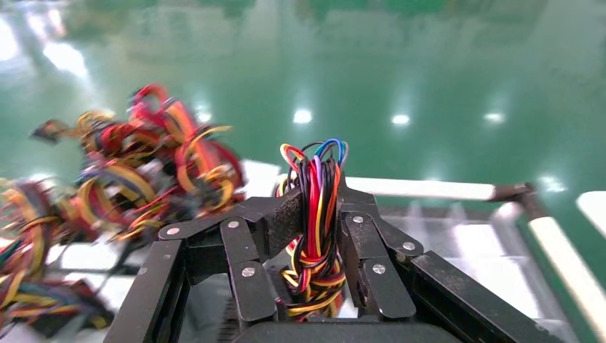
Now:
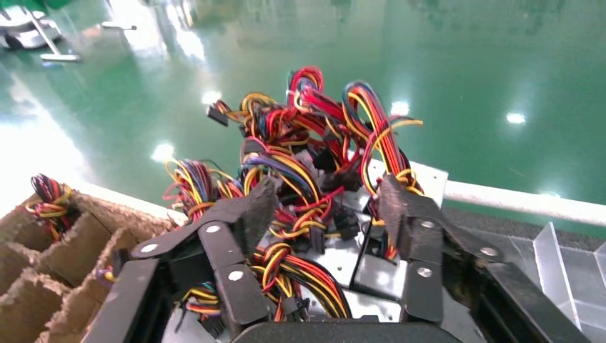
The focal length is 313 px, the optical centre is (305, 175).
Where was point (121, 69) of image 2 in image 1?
out of view
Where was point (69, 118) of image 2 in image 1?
out of view
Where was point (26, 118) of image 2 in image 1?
out of view
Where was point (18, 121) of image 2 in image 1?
out of view
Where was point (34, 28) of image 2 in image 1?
out of view
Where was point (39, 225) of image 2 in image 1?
out of view
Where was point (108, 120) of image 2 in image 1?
out of view
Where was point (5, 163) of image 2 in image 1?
out of view
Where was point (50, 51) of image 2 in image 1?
out of view
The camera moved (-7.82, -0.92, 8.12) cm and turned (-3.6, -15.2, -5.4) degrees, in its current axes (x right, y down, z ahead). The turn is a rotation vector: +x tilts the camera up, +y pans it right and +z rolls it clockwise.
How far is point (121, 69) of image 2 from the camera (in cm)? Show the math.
In image 1: out of view, so can't triangulate
Estimated depth ≈ 282.0 cm
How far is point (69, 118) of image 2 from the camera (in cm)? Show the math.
In image 1: out of view, so can't triangulate
Estimated depth ≈ 237.0 cm
